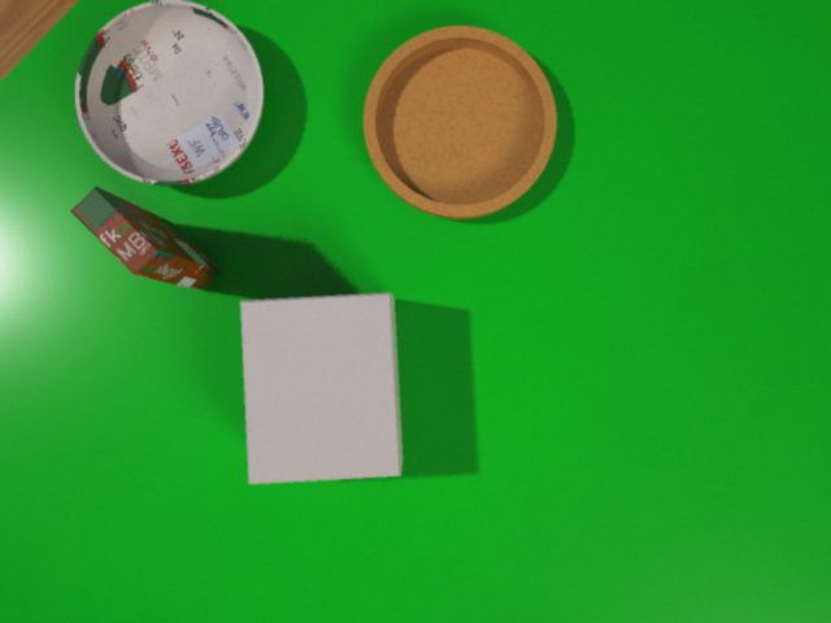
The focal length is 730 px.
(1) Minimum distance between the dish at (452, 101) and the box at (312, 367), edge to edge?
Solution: 0.04m
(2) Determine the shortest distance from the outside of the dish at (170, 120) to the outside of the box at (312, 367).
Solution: 0.05m
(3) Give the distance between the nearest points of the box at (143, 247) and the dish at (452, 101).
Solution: 0.08m
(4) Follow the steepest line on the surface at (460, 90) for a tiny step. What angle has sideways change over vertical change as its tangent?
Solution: 90°
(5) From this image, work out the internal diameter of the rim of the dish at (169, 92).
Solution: 0.07m
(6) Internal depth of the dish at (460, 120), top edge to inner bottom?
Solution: 0.01m
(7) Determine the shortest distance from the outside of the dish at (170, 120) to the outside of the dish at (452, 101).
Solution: 0.04m
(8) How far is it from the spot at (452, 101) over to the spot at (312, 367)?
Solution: 0.12m
